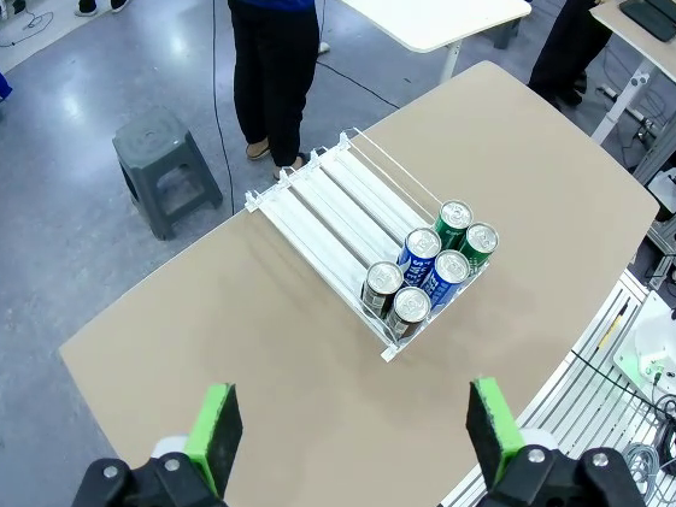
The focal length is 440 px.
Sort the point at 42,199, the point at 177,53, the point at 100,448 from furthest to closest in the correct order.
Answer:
the point at 177,53 → the point at 42,199 → the point at 100,448

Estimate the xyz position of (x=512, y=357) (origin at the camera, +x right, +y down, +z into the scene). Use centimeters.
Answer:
(29.5, 17.6, 68.0)

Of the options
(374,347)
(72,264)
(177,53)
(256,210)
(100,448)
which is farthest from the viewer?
(177,53)

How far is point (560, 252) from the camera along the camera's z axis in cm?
77.7

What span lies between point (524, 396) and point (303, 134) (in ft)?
5.564

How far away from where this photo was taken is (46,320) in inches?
59.92

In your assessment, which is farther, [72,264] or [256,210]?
[72,264]

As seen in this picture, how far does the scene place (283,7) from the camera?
1.098m

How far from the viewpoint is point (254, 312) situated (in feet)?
2.285

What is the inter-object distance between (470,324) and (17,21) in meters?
4.079

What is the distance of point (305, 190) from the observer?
2.619 feet

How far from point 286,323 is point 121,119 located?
6.224ft

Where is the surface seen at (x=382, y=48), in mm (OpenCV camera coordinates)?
(257, -1220, 2380)

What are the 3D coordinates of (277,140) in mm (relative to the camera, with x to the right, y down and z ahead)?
(-235, -438, 1634)

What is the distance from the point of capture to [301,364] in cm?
66.3

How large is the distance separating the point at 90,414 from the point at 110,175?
1106mm

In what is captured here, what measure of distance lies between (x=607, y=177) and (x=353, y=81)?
1.650 metres

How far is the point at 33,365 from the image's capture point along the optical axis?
142.7 centimetres

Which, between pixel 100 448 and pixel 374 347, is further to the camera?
pixel 100 448

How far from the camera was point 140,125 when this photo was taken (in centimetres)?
147.5

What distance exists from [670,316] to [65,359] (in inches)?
46.92

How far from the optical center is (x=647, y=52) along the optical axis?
1207 millimetres

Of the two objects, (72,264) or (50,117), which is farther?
(50,117)
